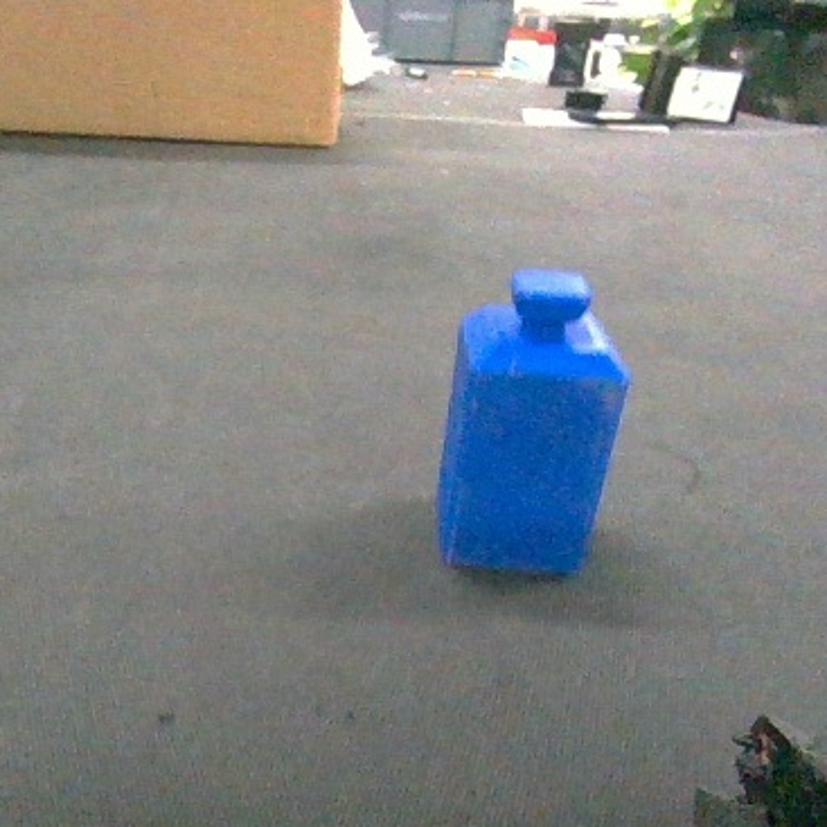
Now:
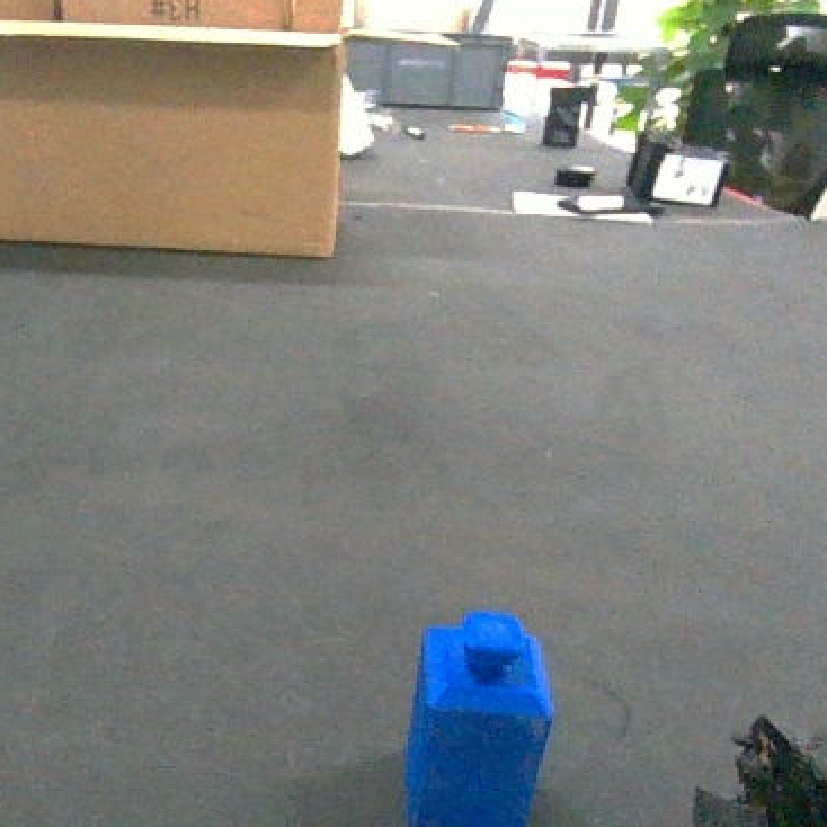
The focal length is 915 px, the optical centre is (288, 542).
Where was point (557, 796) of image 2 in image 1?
[622, 538]
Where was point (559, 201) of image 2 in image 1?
[571, 115]
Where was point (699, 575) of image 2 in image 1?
[760, 367]
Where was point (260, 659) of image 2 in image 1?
[260, 422]
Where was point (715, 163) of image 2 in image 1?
[733, 76]
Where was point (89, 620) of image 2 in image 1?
[61, 391]
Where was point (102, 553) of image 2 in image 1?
[80, 342]
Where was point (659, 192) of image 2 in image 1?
[674, 109]
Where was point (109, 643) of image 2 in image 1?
[84, 409]
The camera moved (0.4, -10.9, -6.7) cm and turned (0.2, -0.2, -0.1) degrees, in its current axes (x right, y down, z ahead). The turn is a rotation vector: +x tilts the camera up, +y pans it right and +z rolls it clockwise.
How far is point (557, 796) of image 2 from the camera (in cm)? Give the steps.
Same point in image 1: (622, 538)
Lens distortion: small
Corrected for the turn = (622, 538) rotated by (-0.2, 0.2, 0.1) degrees = (626, 542)
Disparity in y = 542 − 796 = -254 px
Pixels from centre = 542 − 542 = 0 px
Depth = (focal length × move down − pixels from centre × move ahead) ÷ disparity = (915 × (-10.9) − 0 × (-6.7)) ÷ (-254) = (-9973.5 − 0) ÷ (-254) = -9973.5 ÷ (-254) = 39.3 cm
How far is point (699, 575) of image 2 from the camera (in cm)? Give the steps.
Same point in image 1: (760, 367)
Lens distortion: small
Corrected for the turn = (760, 367) rotated by (-0.2, 0.2, 0.1) degrees = (764, 371)
Disparity in y = 371 − 575 = -204 px
Pixels from centre = 371 − 542 = -171 px
Depth = (focal length × move down − pixels from centre × move ahead) ÷ disparity = (915 × (-10.9) − (-171) × (-6.7)) ÷ (-204) = (-9973.5 − 1145.7) ÷ (-204) = -11119.2 ÷ (-204) = 54.5 cm
